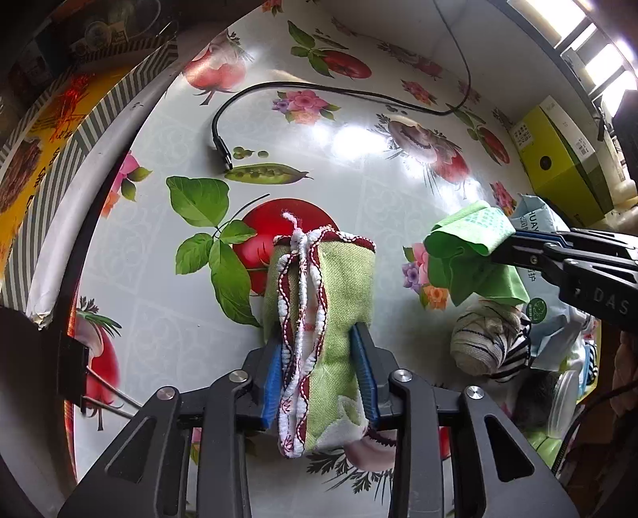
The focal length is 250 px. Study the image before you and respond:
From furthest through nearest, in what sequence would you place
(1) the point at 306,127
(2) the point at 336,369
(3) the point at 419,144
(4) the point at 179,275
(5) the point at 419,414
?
1. (3) the point at 419,144
2. (1) the point at 306,127
3. (4) the point at 179,275
4. (2) the point at 336,369
5. (5) the point at 419,414

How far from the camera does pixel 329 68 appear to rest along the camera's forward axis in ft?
0.690

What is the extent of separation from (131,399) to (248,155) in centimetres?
18.2

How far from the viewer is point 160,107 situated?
12.5cm

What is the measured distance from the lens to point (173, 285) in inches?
4.96

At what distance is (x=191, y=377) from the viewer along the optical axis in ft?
0.381

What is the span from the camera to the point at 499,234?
0.359 feet

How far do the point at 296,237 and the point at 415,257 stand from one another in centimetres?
10.1

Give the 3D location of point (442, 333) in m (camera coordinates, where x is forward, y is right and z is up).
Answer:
(0.158, 0.092, -0.048)

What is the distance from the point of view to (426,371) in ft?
0.485

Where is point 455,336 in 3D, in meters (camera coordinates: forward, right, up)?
(0.141, 0.092, -0.046)

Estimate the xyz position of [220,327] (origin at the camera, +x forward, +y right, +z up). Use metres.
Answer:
(0.128, -0.054, -0.034)

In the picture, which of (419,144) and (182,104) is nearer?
(182,104)

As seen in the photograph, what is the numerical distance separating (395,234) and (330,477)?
0.574ft

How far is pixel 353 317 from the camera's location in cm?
11.1

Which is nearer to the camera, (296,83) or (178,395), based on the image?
(178,395)

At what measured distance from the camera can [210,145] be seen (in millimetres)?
151

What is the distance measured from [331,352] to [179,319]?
8.7cm

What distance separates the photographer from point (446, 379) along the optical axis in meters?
0.149

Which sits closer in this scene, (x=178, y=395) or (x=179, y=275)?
(x=178, y=395)

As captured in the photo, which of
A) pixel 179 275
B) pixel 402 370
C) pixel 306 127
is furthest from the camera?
pixel 306 127

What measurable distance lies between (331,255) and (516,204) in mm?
291

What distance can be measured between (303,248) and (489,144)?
1.130 ft
